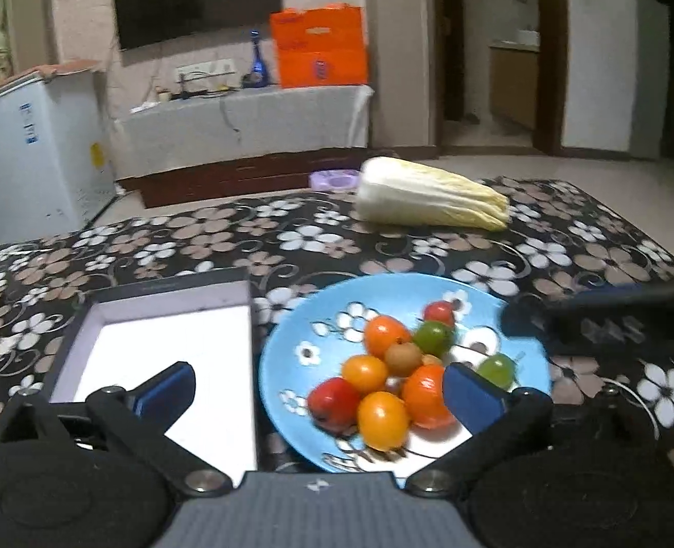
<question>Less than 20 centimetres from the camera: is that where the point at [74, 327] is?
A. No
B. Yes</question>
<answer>A. No</answer>
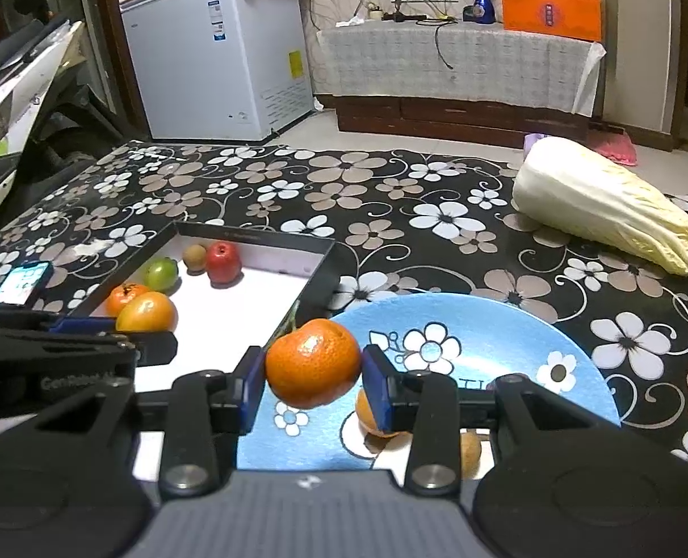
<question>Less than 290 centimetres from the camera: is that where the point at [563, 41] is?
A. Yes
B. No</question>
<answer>A. Yes</answer>
